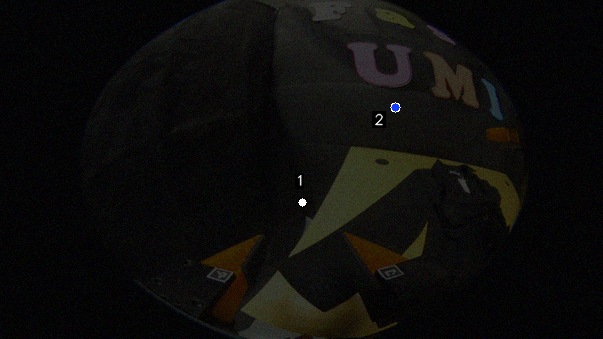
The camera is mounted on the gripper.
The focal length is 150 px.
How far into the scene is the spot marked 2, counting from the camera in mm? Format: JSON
{"estimate_mm": 510}
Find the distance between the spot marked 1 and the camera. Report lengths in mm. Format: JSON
{"estimate_mm": 1023}
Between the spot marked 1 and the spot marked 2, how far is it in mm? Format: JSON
{"estimate_mm": 867}
